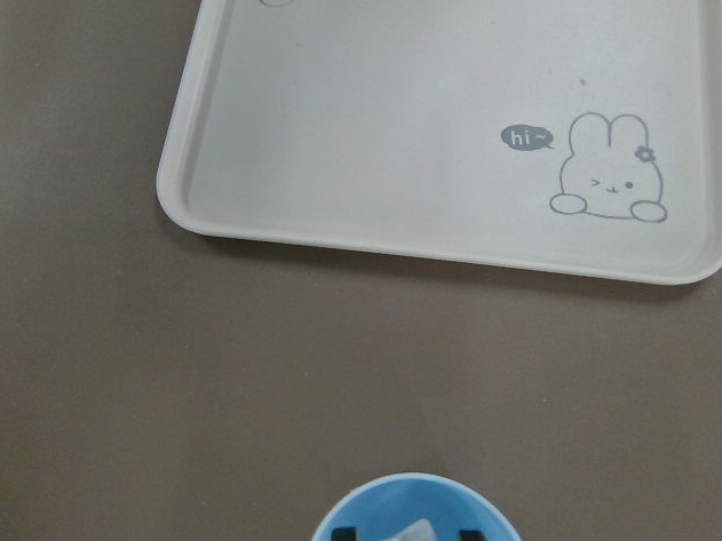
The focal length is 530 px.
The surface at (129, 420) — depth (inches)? Approx. 10.8 inches.
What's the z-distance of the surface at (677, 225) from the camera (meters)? Approx. 0.276 meters.
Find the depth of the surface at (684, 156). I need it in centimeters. Approx. 28.5 centimeters.
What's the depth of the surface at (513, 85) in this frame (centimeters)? Approx. 30.6 centimeters.
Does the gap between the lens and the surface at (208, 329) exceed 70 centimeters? No.
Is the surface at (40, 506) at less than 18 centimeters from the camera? No.
